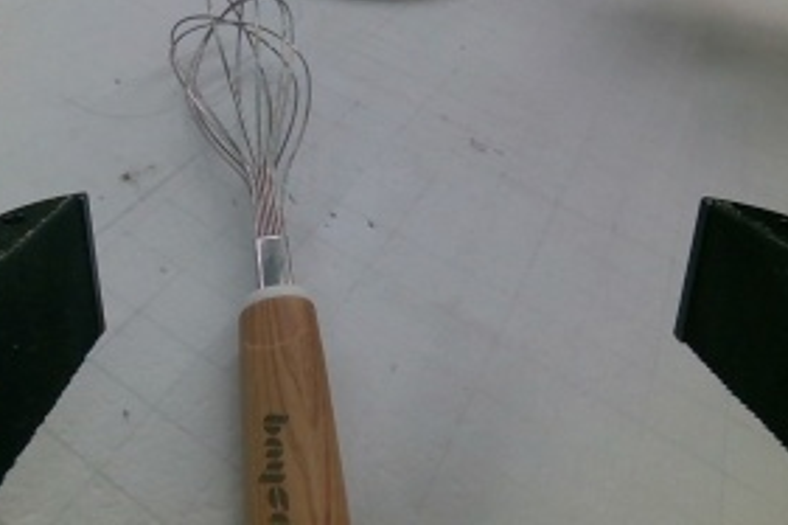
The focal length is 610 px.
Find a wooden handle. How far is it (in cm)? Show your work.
Position in the image: (293, 453)
Edge pixels: (245, 416), (332, 407)
Size in the image = sqrt((332 - 245)**2 + (416 - 407)**2) = 87 px
Physical size ~ 2.1 cm
Depth = focal length * physical size / size in the image = 610 * 2.1 / 87 = 14.7 cm
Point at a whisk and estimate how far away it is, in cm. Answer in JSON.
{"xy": [239, 63], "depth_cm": 28.5}
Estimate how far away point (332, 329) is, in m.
0.189
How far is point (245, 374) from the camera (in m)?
0.156
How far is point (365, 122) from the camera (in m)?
0.269
